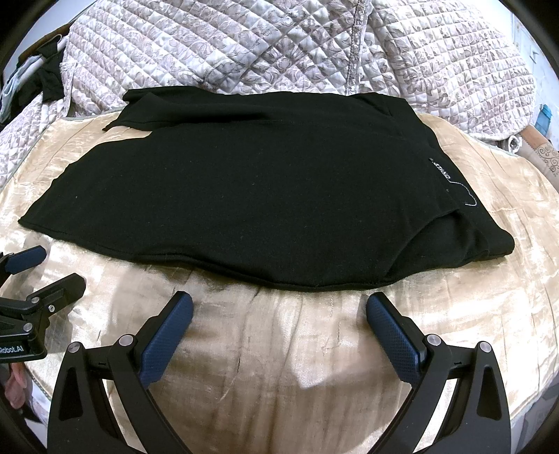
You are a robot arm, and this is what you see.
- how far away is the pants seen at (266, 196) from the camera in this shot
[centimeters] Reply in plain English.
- From where the picture was taken, the pants seen at (266, 196) is about 14.8 cm away.
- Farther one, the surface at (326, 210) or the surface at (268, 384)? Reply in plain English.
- In this photo, of the surface at (326, 210) and the surface at (268, 384), the more distant one is the surface at (326, 210).
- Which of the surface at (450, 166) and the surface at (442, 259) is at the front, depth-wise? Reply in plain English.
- In this photo, of the surface at (450, 166) and the surface at (442, 259), the one closer to the camera is the surface at (442, 259).
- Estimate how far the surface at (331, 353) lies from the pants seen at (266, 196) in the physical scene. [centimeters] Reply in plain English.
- In the real scene, the pants seen at (266, 196) and the surface at (331, 353) are separated by 10.8 cm, point to point.
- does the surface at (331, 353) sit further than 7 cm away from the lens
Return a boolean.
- true
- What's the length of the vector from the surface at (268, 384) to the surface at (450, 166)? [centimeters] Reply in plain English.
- The estimated distance from the surface at (450, 166) to the surface at (268, 384) is 28.0 cm.
